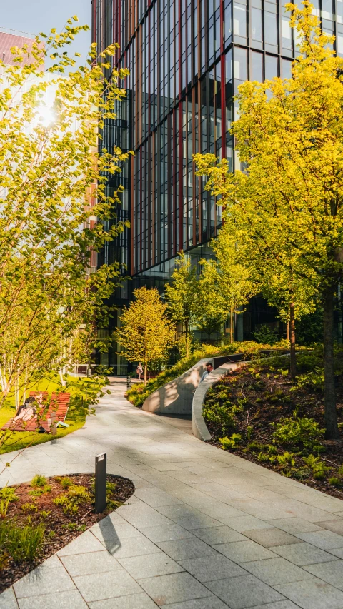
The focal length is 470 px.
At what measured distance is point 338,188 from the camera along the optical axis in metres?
10.9

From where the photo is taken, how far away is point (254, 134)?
42.3 feet

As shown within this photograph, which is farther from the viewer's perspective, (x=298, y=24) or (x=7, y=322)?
(x=298, y=24)

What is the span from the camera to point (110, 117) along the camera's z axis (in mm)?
6992

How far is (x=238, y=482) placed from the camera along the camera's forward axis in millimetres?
9242

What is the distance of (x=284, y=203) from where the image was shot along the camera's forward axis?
11.6m

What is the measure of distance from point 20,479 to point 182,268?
28.3 meters

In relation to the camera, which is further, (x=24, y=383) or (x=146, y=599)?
(x=24, y=383)

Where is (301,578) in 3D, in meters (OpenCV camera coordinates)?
(1.45, 3.07, 5.29)

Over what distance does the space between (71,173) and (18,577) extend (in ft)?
16.4

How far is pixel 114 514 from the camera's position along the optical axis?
729 centimetres

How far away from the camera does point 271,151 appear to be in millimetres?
11617

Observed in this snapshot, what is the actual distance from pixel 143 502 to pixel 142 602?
323cm

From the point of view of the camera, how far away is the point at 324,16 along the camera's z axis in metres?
36.4

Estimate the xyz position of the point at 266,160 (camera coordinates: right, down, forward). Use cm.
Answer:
(229, -347, 1141)

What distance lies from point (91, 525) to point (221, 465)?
4469 millimetres

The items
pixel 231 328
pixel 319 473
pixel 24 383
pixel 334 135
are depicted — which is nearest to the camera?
pixel 24 383

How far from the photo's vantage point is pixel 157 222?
48.7 meters

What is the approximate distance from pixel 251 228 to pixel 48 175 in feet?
22.4

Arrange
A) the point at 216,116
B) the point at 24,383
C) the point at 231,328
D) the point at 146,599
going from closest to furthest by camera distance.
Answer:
the point at 146,599, the point at 24,383, the point at 231,328, the point at 216,116

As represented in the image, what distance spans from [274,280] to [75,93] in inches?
323

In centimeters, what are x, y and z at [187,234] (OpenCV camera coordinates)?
(140, -611, 4122)

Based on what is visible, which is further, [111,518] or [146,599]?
[111,518]
